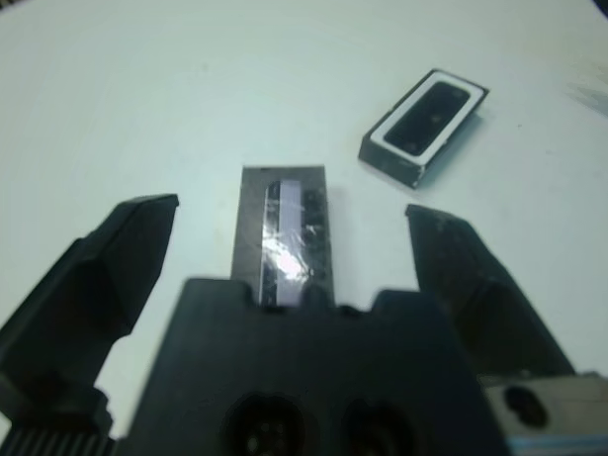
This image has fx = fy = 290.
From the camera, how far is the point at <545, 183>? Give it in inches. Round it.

9 in

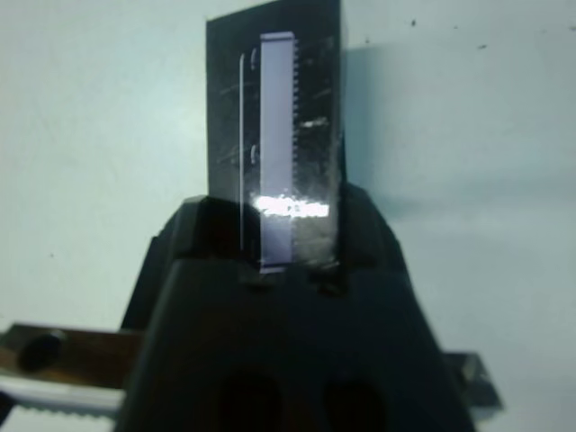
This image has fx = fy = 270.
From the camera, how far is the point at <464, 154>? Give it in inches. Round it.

5 in

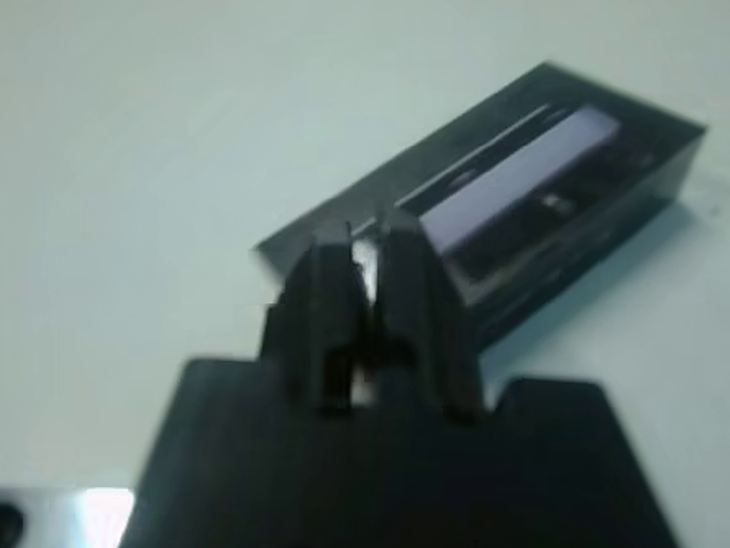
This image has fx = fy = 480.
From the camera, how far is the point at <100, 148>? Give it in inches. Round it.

8 in

